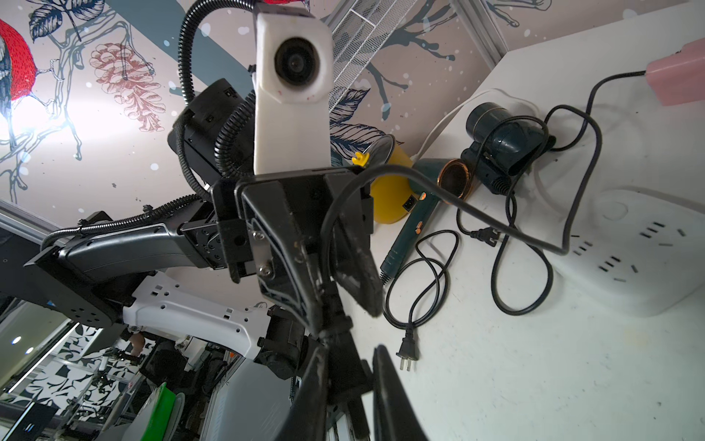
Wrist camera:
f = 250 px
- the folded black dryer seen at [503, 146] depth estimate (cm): 38.5
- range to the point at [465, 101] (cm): 63.7
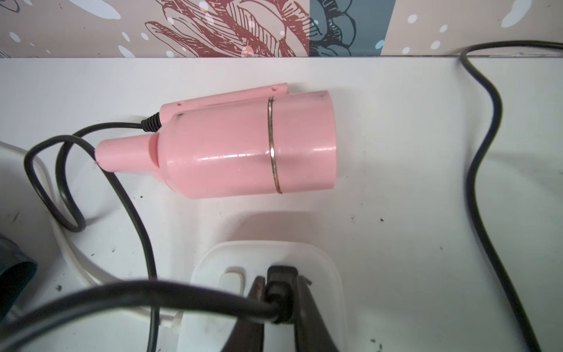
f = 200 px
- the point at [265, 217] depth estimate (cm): 16.7
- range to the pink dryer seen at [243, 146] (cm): 12.2
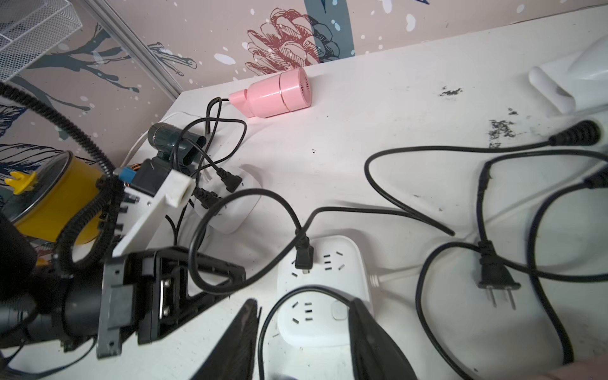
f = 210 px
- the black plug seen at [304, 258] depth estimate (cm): 22.9
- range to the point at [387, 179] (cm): 28.7
